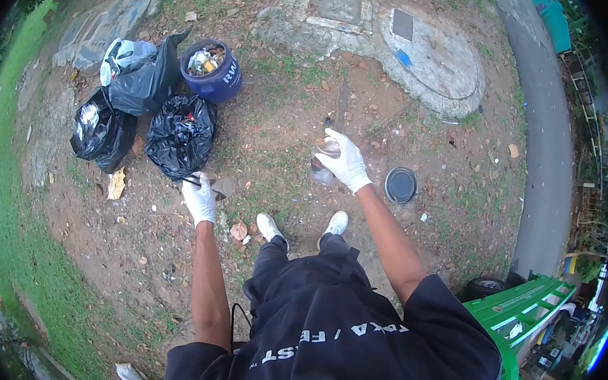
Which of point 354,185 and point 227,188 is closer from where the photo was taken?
point 354,185

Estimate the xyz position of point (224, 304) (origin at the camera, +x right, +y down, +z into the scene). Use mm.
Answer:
(-176, 257, 428)

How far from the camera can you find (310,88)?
147.9 centimetres

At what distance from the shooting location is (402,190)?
155.4 cm

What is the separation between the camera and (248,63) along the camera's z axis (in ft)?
4.70

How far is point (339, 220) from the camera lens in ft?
4.87

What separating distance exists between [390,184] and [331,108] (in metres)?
0.69

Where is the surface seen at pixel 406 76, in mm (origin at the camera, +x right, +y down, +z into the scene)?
(817, -909, 1470)

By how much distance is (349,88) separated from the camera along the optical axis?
1509 mm

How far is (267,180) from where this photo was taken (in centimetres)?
148.0

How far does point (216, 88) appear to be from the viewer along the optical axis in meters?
1.10

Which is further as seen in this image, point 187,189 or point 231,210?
point 231,210

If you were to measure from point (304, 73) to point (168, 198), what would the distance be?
1368 millimetres

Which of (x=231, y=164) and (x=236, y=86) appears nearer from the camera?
(x=236, y=86)

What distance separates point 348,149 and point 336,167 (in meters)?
0.05

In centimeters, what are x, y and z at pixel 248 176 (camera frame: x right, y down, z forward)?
(-37.2, -9.3, 147.5)

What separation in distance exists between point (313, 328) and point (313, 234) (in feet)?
4.24

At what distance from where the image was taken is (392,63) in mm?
1458

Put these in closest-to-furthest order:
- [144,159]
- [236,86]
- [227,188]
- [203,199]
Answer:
[203,199] < [227,188] < [236,86] < [144,159]

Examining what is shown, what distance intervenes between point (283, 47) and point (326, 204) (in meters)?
1.19

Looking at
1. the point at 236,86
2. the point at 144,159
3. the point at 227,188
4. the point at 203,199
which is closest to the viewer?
the point at 203,199

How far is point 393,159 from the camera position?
1564mm

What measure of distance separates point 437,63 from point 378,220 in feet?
6.35
